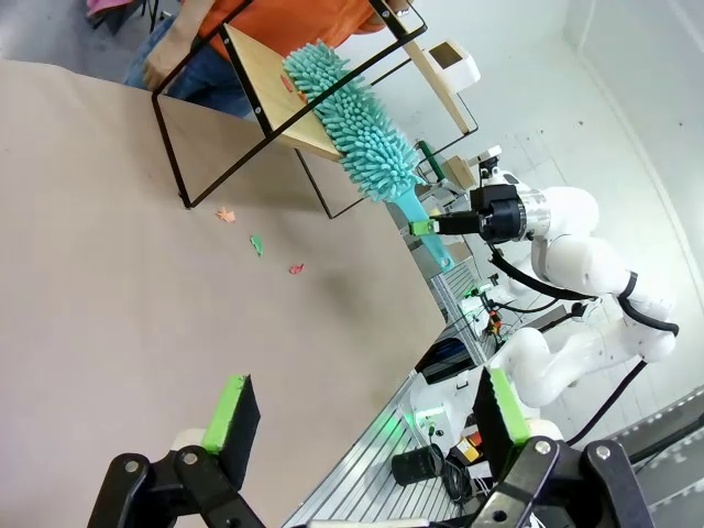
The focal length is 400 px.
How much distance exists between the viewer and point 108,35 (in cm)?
178.5

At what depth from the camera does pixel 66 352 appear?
0.26 meters

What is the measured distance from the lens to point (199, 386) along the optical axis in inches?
14.26

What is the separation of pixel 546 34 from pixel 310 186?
356.2cm

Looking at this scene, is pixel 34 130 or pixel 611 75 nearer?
pixel 34 130

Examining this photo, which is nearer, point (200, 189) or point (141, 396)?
point (141, 396)

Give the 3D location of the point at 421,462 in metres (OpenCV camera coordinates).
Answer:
(0.143, 0.413, 0.848)

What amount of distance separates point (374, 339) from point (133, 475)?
2.203 feet

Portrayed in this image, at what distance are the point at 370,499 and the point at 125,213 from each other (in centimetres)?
65.7

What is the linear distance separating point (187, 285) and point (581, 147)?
3.74 m

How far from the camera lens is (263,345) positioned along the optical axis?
0.48 metres

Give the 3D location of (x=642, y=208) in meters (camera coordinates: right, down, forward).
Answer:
(2.570, -0.687, 2.929)

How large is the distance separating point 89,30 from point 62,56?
1.390 ft

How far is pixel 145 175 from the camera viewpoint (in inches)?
17.00

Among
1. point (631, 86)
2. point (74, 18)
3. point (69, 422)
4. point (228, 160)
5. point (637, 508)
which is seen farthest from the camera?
point (631, 86)

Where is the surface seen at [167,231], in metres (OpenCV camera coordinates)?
(-0.225, -0.061, 0.424)

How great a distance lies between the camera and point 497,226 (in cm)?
56.9

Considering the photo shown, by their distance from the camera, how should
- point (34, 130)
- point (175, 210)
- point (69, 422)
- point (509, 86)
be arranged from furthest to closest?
point (509, 86) > point (175, 210) > point (34, 130) > point (69, 422)

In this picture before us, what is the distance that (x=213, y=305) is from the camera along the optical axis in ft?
1.43

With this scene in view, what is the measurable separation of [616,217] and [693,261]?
883 mm

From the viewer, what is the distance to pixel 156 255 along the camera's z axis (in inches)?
15.50

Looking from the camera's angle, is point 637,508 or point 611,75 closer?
point 637,508

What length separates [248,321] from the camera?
0.47 m
